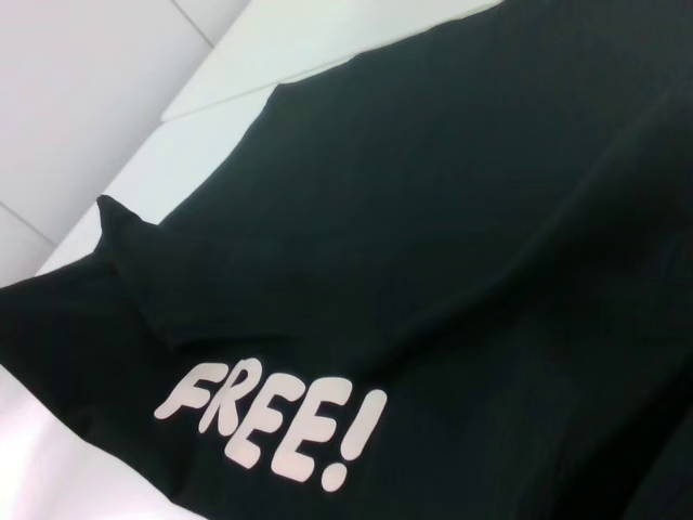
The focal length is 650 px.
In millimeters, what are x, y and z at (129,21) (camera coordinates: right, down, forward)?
(-327, -352, 971)

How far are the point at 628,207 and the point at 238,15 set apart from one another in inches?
36.96

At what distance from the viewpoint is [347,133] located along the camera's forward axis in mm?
521

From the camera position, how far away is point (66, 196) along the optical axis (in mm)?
931

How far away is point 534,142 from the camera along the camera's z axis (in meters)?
0.374

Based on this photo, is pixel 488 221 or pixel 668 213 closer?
pixel 668 213

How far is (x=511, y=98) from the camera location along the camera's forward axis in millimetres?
416

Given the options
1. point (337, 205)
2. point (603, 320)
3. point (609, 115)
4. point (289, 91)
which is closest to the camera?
point (603, 320)

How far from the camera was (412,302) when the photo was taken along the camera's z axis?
0.347m

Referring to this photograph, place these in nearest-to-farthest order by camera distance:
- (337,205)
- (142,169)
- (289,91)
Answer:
(337,205) < (289,91) < (142,169)

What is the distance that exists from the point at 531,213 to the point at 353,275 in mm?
109

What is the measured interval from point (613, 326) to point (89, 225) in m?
0.725

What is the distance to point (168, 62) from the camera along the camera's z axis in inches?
40.10

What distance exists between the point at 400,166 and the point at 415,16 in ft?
0.775

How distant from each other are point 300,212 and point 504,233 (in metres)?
0.188

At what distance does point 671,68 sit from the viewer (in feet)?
1.127

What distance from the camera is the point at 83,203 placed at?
948 millimetres

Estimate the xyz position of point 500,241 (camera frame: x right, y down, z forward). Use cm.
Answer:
(7.6, -1.0, 33.9)

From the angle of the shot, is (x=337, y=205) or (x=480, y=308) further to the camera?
(x=337, y=205)

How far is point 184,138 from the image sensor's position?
83.5 cm

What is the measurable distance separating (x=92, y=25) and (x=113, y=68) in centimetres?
6.2

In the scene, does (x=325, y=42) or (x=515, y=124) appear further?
(x=325, y=42)

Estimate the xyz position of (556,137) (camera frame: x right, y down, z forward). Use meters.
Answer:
(0.113, -0.069, 0.366)
